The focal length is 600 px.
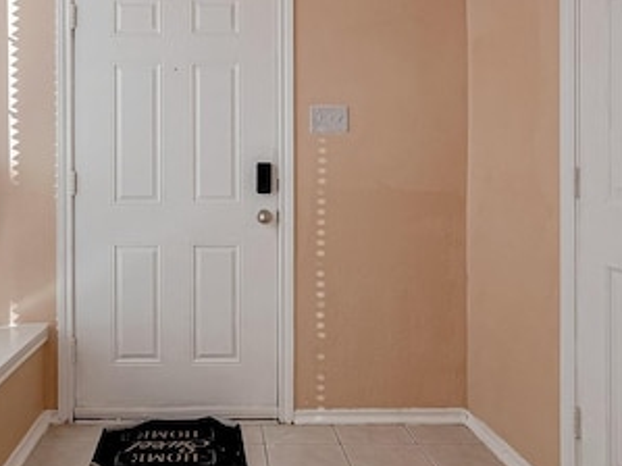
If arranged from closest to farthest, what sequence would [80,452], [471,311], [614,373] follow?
[614,373] < [80,452] < [471,311]

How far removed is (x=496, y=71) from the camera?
256cm

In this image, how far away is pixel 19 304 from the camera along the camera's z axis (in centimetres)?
256

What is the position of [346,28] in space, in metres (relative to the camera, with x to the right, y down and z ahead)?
(0.15, -0.92, 2.69)

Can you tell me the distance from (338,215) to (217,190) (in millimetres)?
554

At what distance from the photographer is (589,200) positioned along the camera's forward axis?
80.8 inches

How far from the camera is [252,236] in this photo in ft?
8.95

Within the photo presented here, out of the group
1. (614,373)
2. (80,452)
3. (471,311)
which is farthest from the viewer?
(471,311)

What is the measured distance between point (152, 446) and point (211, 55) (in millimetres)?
1677

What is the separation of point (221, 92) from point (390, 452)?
1663 millimetres

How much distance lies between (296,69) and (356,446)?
1.62 m

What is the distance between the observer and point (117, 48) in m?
2.51

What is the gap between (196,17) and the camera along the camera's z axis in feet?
8.42

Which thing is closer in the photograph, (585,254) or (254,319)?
(585,254)

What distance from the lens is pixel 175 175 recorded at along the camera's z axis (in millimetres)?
2632

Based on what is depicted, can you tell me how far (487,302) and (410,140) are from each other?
76cm

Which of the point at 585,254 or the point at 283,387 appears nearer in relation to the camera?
the point at 585,254

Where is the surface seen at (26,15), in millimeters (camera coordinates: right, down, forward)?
(-1263, -964, 2424)

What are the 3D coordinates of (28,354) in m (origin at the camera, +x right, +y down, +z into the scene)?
(-1.14, 0.49, 2.33)

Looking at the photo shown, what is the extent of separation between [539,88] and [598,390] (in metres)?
1.01

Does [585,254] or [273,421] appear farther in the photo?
[273,421]

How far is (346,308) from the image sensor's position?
2.83 meters

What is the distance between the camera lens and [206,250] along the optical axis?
2.70 meters
